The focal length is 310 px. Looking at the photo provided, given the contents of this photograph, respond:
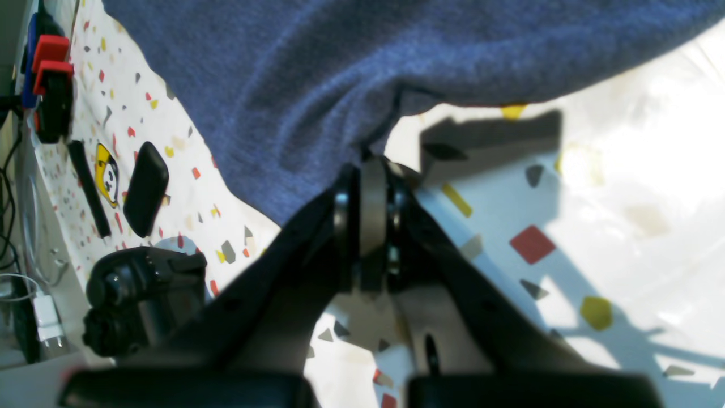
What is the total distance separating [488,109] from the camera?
10.4 cm

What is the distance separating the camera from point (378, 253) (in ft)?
0.298

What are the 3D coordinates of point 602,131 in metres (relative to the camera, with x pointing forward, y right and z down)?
(0.089, 0.068, -0.022)

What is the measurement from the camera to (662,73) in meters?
0.080

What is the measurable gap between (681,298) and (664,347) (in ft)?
0.053

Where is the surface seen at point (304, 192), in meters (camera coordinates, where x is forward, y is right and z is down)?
(0.158, -0.033, -0.007)

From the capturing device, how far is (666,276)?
0.285 ft

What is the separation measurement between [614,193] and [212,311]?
0.111 metres

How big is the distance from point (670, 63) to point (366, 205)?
8.8cm

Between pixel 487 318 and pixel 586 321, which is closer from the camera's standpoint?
pixel 487 318

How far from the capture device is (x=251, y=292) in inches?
2.60

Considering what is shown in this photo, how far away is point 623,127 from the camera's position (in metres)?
0.086

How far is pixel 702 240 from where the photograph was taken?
81 mm

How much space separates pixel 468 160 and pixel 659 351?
8.2 centimetres

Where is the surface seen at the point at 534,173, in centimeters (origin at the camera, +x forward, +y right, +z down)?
(10.0, 5.4, -1.1)

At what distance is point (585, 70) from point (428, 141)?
2.03 inches

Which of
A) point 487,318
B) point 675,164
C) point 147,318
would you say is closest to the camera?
point 487,318

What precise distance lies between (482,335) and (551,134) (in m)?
0.071

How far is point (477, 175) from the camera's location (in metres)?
0.110

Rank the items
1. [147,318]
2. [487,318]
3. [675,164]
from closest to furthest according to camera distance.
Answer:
[487,318] < [675,164] < [147,318]

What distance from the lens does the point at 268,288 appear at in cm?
6.7

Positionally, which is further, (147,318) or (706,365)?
(147,318)

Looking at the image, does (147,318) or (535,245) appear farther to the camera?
(147,318)
